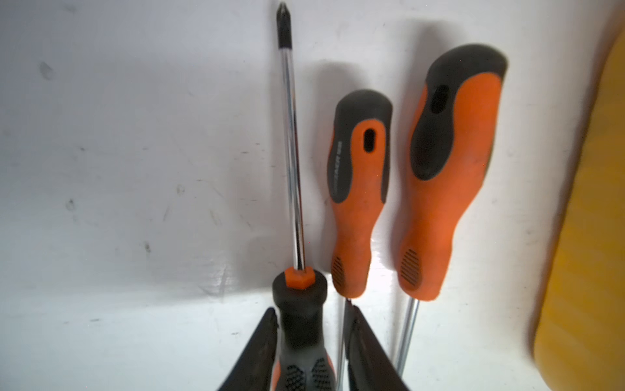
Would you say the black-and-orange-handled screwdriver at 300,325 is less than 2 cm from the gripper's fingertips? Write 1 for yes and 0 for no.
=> 1
